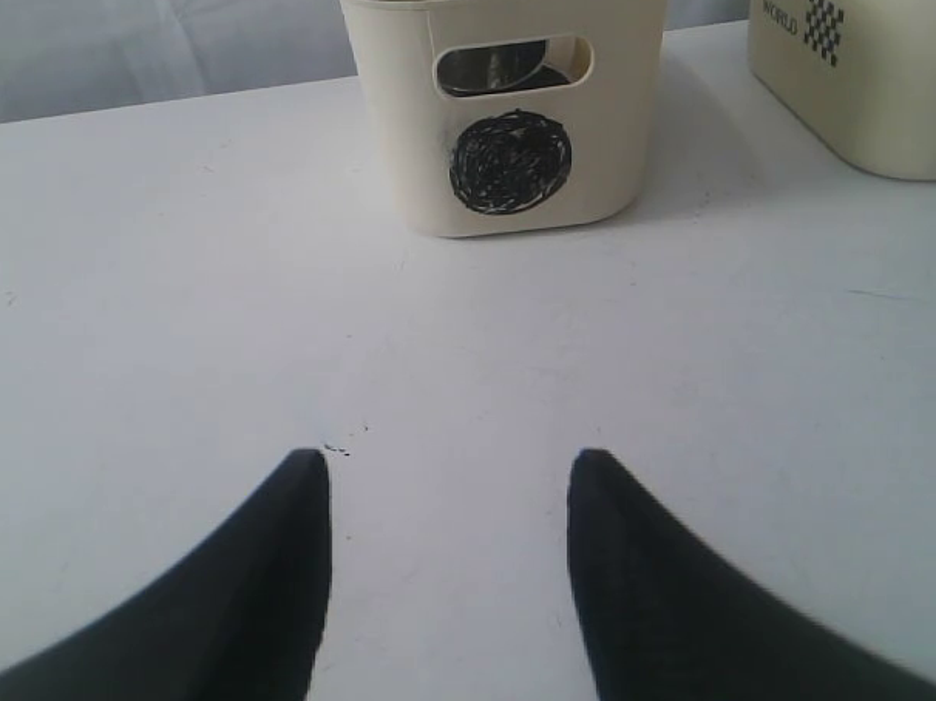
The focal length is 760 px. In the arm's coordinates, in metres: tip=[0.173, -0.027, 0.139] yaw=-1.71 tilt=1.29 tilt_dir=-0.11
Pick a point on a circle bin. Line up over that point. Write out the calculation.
Circle bin: at (525, 156)
Spot straight below the gripper: below the image
Gap right in the image ≈ 0.036 m
Gap up in the image ≈ 0.276 m
Image right, in the arm's axes = (cos(yaw), sin(yaw)) = (cos(-1.71), sin(-1.71)) = (-0.139, -0.990)
Image up, in the arm's axes = (-sin(yaw), cos(yaw)) = (0.990, -0.139)
Move = gap right × image right + gap up × image up = 0.036 × (-0.139, -0.990) + 0.276 × (0.990, -0.139) = (0.268, -0.074) m
New position = tip + move = (0.173, -0.027) + (0.268, -0.074) = (0.441, -0.101) m
Distance to move = √(0.268² + (-0.074)²) = 0.278 m
Already lined up (within 0.02 m)? 0.278 ≥ 0.02, so no
